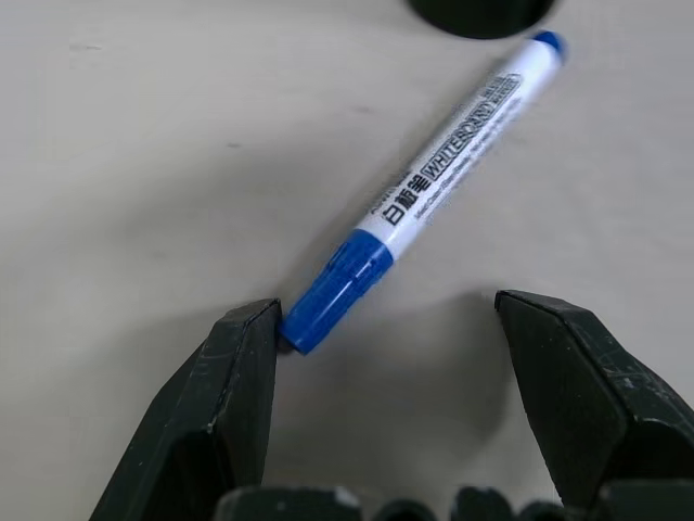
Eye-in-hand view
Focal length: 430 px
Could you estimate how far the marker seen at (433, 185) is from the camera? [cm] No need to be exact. 11 cm
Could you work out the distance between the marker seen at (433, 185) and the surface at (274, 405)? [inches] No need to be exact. 3 in
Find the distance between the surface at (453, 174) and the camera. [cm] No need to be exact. 11 cm
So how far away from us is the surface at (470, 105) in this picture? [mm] 121 mm
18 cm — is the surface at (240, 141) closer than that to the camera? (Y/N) Y
